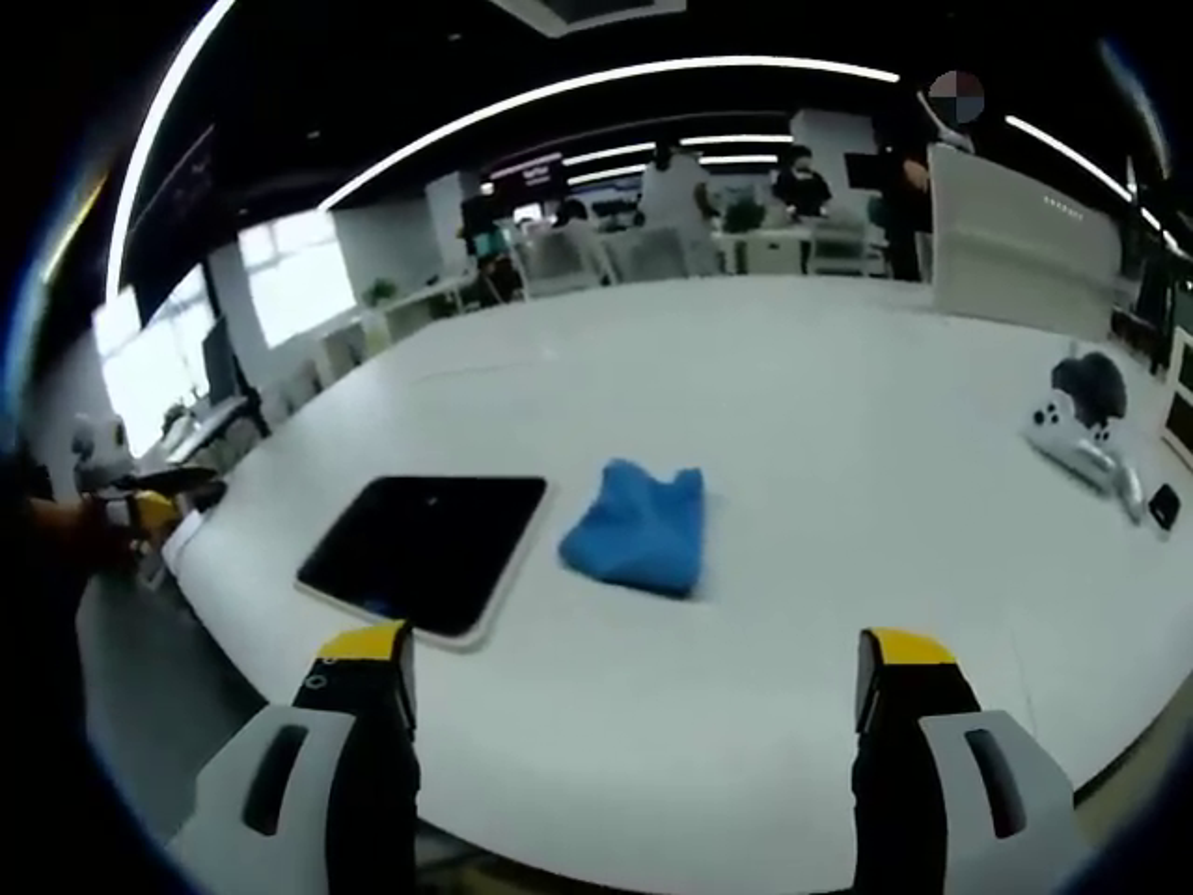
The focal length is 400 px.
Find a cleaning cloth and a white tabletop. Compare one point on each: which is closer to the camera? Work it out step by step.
Cleaning cloth: pixel (636, 526), depth ~ 24.6 cm
White tabletop: pixel (839, 467), depth ~ 28.1 cm
Comparison: 24.6 < 28.1
Closer: cleaning cloth
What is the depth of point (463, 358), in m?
0.737
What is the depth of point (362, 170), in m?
3.452
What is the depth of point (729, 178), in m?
4.112
